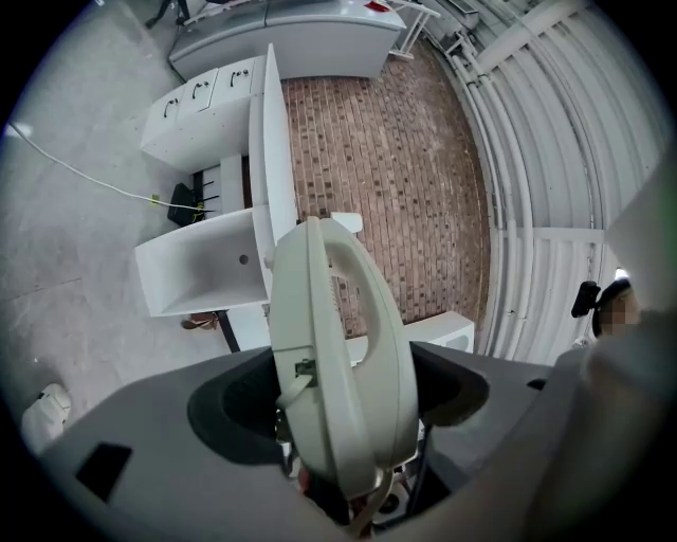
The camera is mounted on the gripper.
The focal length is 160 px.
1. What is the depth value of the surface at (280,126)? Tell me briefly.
It's about 60.1 centimetres away.
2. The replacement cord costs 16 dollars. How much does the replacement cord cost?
The replacement cord costs 16 dollars.
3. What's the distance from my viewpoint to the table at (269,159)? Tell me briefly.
Estimated at 41.8 centimetres.
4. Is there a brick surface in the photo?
Yes, there is a brick surface in the photo.
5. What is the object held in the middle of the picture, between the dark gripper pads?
A corded telephone
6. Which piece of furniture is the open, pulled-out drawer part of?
The open drawer is part of the white cabinet.
